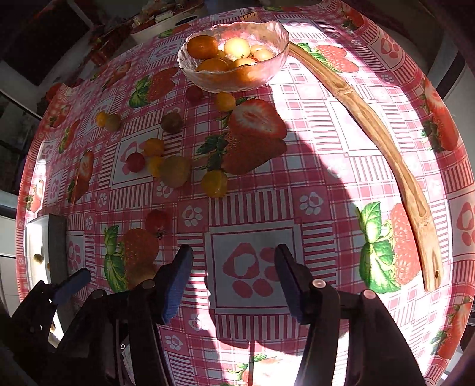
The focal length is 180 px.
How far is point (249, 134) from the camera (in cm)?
15.8
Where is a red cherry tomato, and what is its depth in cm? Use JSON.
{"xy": [136, 161], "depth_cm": 16.4}
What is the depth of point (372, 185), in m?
0.123
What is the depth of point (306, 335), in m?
0.110
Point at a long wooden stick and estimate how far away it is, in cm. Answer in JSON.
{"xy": [335, 81], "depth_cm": 14.3}
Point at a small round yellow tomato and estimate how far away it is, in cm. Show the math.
Position in the image: (213, 183)
Endpoints: (214, 170), (214, 197)
Apparent span = 197 - 170 = 27 px
True span ≈ 2.1 cm
Depth = focal length · true span / apparent span = 180 · 2.1 / 27 = 14.0 cm
